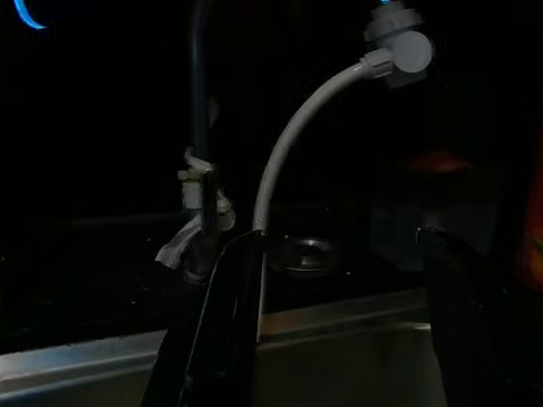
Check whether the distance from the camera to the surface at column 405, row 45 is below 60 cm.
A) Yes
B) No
A)
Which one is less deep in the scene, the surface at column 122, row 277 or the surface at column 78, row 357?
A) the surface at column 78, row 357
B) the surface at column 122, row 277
A)
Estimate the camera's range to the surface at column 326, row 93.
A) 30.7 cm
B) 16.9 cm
A)
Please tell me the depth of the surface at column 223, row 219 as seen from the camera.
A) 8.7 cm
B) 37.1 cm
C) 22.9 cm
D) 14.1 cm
B)
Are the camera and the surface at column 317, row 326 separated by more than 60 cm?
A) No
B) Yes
A)
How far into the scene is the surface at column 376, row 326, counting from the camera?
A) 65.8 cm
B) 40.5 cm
B)
